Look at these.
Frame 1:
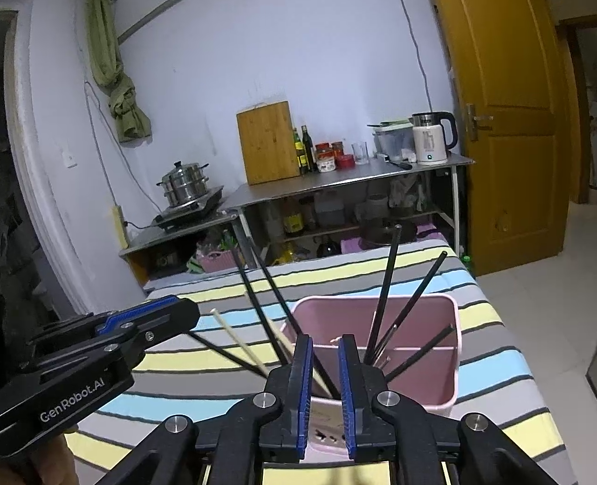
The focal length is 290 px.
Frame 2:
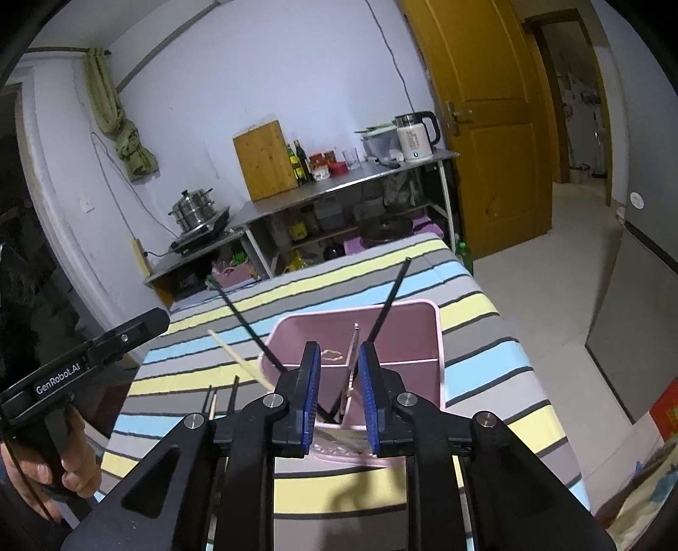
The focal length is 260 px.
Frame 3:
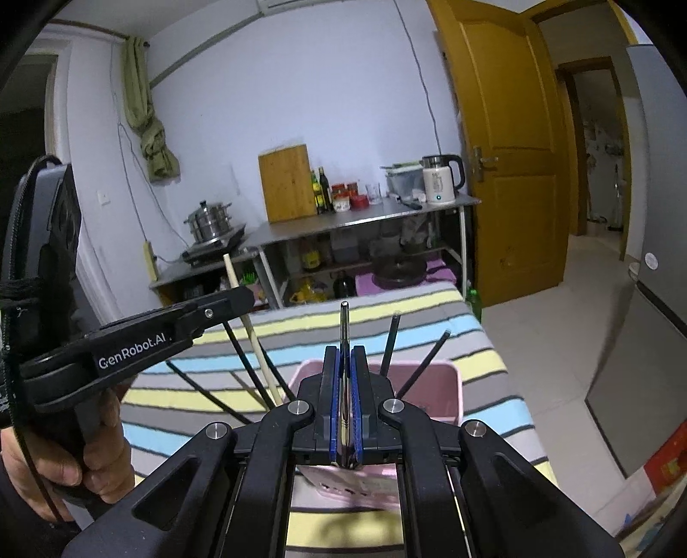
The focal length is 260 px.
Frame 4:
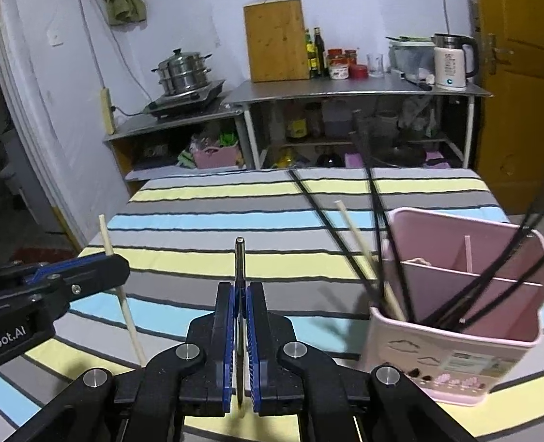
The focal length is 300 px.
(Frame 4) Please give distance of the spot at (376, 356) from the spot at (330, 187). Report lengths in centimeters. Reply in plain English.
A straight line from the spot at (376, 356) to the spot at (330, 187) would be 36.3 cm long.
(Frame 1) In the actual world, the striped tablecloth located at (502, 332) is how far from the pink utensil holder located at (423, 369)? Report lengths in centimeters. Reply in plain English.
The straight-line distance between the striped tablecloth located at (502, 332) and the pink utensil holder located at (423, 369) is 19.7 cm.
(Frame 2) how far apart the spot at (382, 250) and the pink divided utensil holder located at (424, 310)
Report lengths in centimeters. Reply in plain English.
As the crow flies, the spot at (382, 250) to the pink divided utensil holder located at (424, 310) is 38.0 cm.
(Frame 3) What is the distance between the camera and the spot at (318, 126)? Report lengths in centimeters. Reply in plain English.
Looking through the camera, the spot at (318, 126) is about 135.8 cm away.
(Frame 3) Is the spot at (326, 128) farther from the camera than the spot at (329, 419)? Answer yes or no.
yes
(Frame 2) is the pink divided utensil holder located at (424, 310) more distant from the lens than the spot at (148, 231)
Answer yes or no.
no
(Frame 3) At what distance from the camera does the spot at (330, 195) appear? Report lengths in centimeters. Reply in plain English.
Seen from the camera, the spot at (330, 195) lies at a depth of 149.5 cm.
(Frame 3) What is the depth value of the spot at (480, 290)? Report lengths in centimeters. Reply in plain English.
The z-distance from the camera to the spot at (480, 290) is 145.3 cm.
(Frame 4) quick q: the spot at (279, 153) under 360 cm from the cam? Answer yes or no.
yes
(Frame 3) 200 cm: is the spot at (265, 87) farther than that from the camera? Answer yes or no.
no
